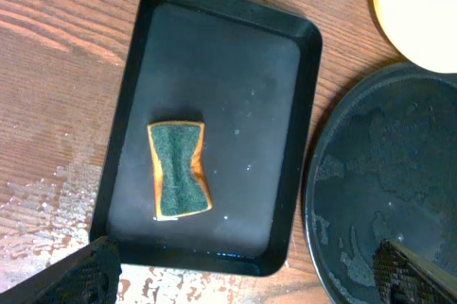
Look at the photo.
Measured only along the gripper's pointing direction, how far away from the fingertips is the sponge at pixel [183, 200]? Roughly is fine. Answer: 7 inches
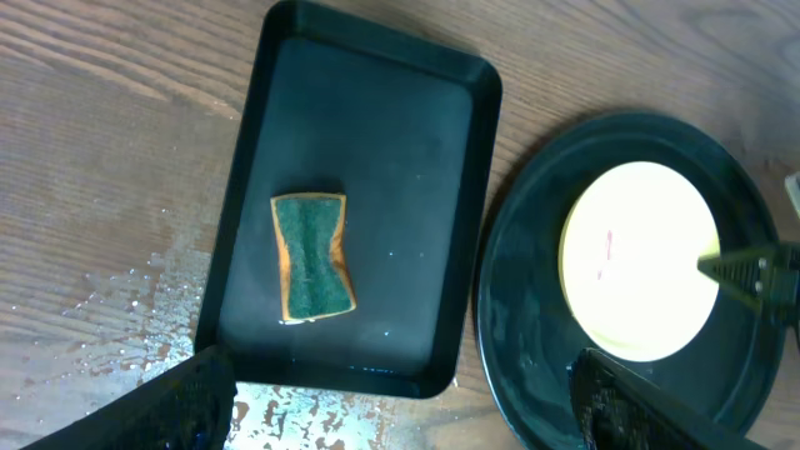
Measured only along the gripper's pointing direction, how far away from the fingertips is the tray at pixel [373, 105]? Roughly is fine. Answer: 11 inches
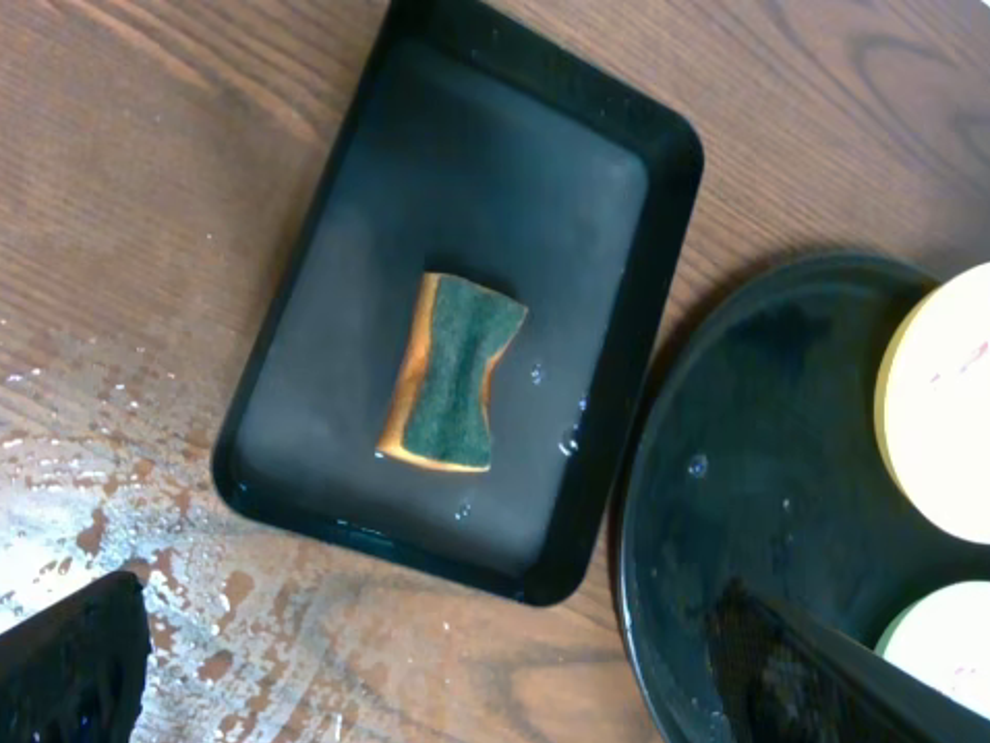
Measured only along the gripper's pointing direction, how far away from the fingertips is the sponge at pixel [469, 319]? Roughly is fine. Answer: 9 inches
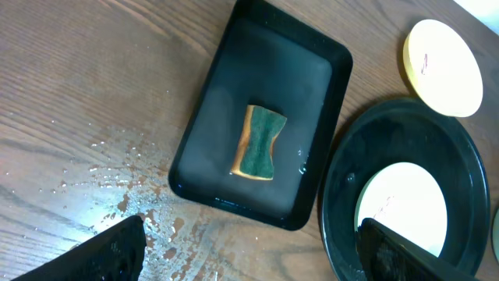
Measured only along the gripper's pointing direction, how far away from the fingertips is the tray at pixel [281, 69]? Roughly is fine. Answer: 12 inches
